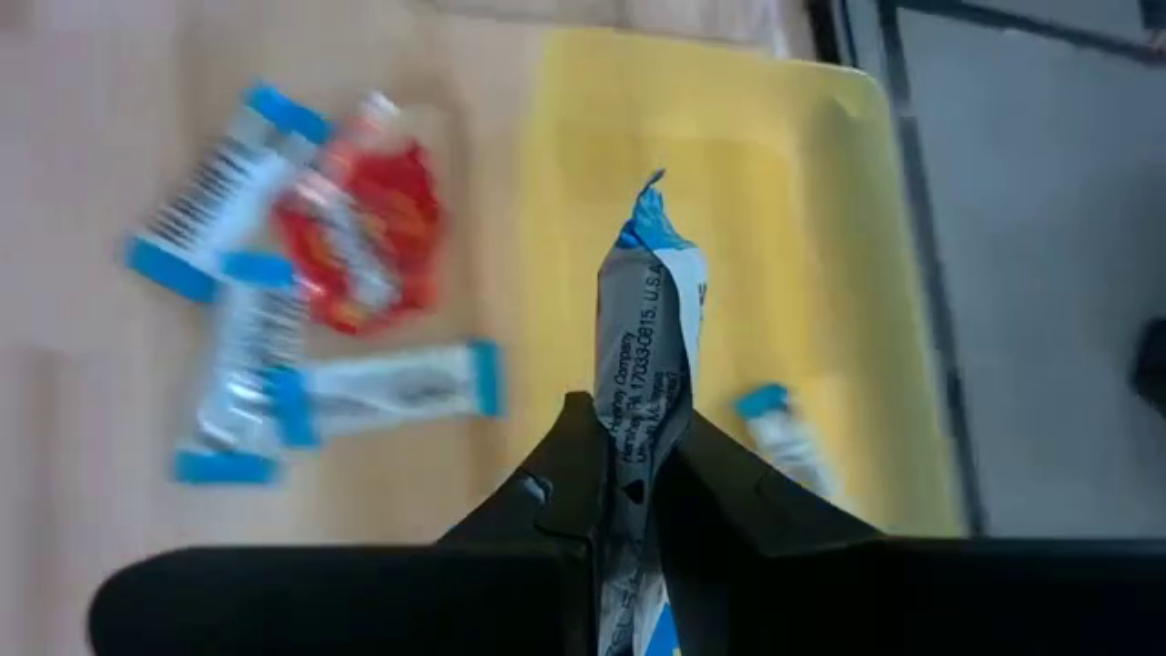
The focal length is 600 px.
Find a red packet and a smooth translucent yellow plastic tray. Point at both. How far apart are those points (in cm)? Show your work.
Red packet: pixel (357, 212), depth ≈ 26.1 cm
Smooth translucent yellow plastic tray: pixel (762, 128), depth ≈ 34.0 cm
Difference in the image plane ≈ 21.2 cm
Depth difference = 34.0 − 26.1 = 7.9 cm
Straight-line distance = √(difference in the image plane² + depth difference²) = √(21.2² + 7.9²) = 22.6 cm
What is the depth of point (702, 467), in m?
0.076
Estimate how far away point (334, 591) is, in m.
0.035
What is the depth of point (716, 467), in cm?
7.5
